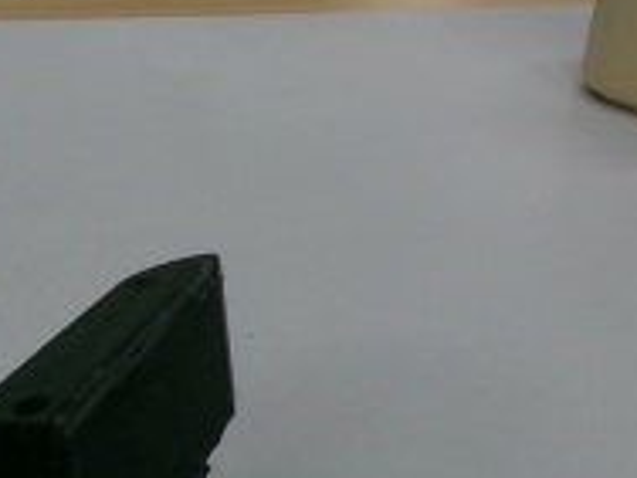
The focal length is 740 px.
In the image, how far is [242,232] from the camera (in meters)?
0.274

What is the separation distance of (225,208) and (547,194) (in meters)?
0.129

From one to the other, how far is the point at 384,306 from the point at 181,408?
165mm

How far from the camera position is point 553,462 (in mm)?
195

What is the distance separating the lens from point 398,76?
1.232ft

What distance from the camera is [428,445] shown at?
20.1cm

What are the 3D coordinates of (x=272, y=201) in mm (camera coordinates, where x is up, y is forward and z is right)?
(14, 289, -16)

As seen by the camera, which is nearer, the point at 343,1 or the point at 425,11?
the point at 425,11

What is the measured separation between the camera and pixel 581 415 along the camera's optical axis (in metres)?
0.207

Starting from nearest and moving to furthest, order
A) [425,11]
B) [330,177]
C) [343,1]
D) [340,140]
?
[330,177], [340,140], [425,11], [343,1]

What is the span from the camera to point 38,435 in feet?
0.212

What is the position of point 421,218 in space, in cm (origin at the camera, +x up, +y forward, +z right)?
(0.8, 28.2, 4.0)

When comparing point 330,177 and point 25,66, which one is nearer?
point 330,177

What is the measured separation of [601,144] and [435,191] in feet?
0.308

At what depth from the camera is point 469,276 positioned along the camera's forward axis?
0.255 meters

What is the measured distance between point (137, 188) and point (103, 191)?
1.2 cm

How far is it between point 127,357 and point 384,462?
5.38 inches

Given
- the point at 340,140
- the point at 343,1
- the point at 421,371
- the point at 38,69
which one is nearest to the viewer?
the point at 421,371

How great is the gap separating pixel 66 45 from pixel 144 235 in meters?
0.158

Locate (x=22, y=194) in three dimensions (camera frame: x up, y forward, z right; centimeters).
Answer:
(1.6, 29.0, -10.5)

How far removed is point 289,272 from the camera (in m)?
0.257

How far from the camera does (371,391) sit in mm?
216
